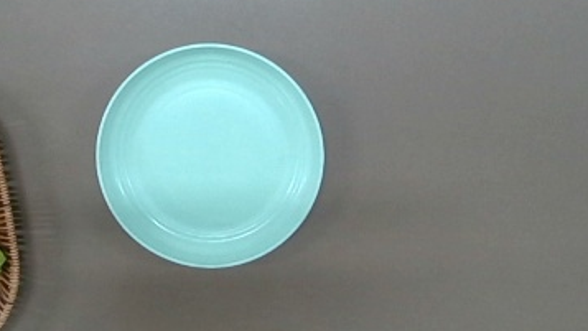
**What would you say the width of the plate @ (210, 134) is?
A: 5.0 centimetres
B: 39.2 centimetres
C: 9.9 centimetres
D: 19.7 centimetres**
D

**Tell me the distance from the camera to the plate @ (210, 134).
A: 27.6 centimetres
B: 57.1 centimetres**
B

